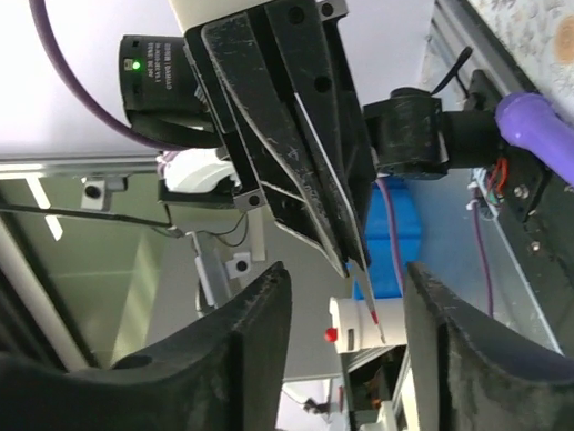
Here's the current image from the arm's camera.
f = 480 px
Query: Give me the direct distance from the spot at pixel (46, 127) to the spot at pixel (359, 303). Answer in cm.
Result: Approx. 58.7 centimeters.
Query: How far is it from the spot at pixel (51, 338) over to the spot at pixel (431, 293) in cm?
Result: Approx. 387.4 centimeters.
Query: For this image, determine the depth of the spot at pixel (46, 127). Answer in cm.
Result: Approx. 83.5 centimeters.
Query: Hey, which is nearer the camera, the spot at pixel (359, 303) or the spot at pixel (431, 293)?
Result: The spot at pixel (431, 293).
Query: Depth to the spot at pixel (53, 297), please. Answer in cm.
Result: Approx. 351.0 centimeters.
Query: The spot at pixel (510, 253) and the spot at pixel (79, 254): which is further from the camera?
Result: The spot at pixel (79, 254).
